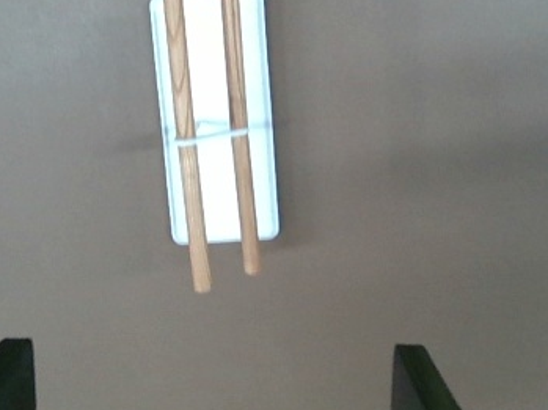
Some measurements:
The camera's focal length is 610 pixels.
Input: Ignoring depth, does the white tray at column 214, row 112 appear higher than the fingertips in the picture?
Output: yes
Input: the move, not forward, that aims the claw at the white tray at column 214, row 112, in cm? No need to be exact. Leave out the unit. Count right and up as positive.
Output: -3, 6
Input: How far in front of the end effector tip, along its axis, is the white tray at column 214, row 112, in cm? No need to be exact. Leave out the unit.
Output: 42
